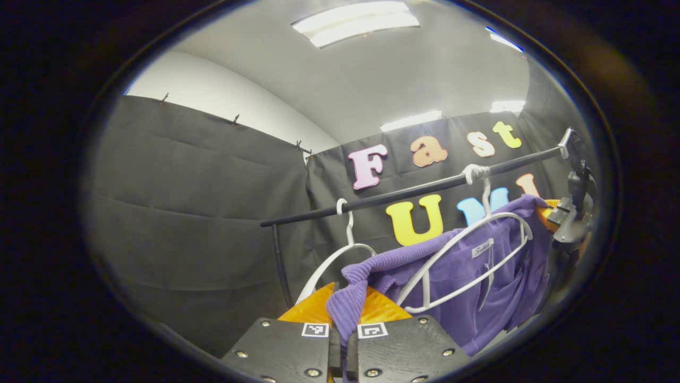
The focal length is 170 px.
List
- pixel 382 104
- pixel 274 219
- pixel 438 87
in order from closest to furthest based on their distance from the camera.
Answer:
pixel 274 219 < pixel 438 87 < pixel 382 104

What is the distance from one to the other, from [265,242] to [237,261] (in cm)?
21.1

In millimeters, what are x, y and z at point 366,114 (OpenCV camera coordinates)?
(455, -1546, 2585)

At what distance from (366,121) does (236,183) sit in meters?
2.64

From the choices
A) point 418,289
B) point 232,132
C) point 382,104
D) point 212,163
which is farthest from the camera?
point 382,104

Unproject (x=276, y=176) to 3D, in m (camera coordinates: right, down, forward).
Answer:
(-0.431, -0.132, 1.098)

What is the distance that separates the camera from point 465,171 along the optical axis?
0.21m

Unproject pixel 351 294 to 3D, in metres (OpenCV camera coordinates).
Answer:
(0.008, 0.079, 0.099)

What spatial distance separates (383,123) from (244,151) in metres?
2.65

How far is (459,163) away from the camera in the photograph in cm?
85.7

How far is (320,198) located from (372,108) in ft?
7.09

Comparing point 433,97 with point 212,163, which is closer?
point 212,163

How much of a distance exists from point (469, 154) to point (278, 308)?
153.6cm

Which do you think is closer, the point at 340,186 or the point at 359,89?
the point at 340,186

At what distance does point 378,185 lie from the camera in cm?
106.7

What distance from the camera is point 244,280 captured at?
62.3 cm

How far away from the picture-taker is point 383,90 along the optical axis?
2.02m

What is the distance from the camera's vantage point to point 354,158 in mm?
1203

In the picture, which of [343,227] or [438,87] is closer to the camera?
[343,227]

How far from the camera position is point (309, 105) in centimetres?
225.2

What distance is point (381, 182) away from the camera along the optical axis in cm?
106.6

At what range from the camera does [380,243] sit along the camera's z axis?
0.93m

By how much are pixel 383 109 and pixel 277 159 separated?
2205 mm
